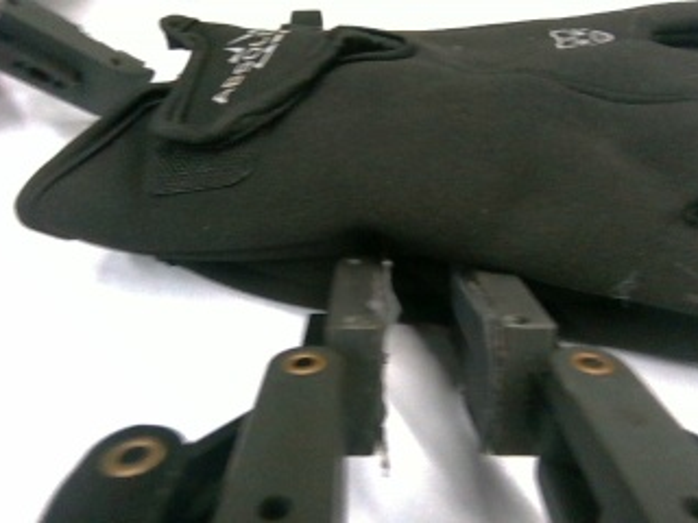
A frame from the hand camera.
> Between point (422, 99) and point (18, 358), what's closest to the camera?
The closer one is point (422, 99).
> Length of the straight line joining point (640, 212) and point (223, 280)?
About 3.5 inches apart.
> Which has more distance from the camera: point (352, 245) or point (223, 280)?
Looks like point (223, 280).
> Say whether point (570, 120) sits closer to the lens than point (33, 264) does. Write 1 for yes and 0 for no.
1
> If you measured straight from point (33, 264) to point (422, 99) with a ruler, what would you get?
Straight line: 4.6 inches.
> Camera-to-point (640, 212) range?
The depth is 3.1 inches.
